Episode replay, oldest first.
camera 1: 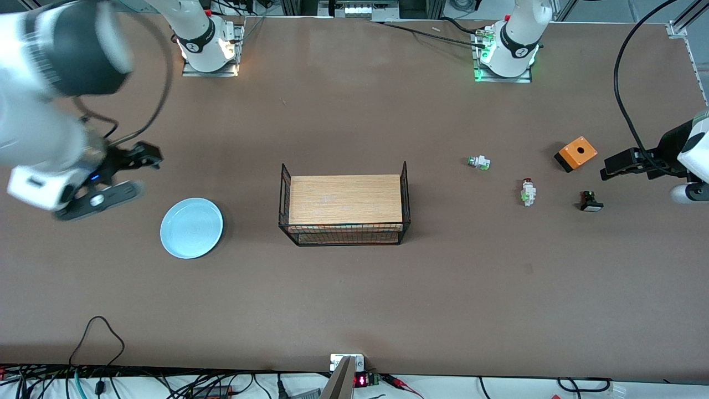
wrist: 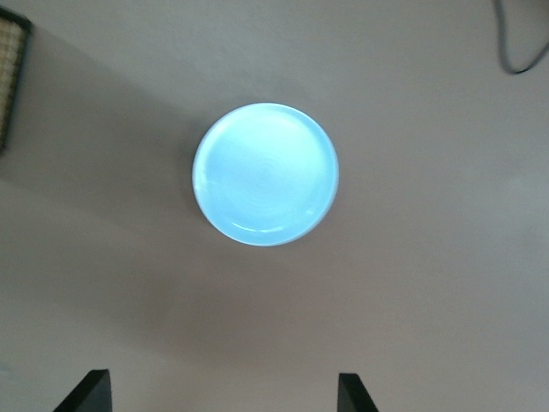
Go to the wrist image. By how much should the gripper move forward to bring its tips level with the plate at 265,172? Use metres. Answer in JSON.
{"estimate_m": 0.360}
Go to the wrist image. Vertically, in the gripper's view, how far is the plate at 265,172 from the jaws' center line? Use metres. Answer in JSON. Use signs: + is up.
{"up_m": 0.110}
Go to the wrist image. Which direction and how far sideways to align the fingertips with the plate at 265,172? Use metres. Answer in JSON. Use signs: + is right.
{"right_m": 0.030}
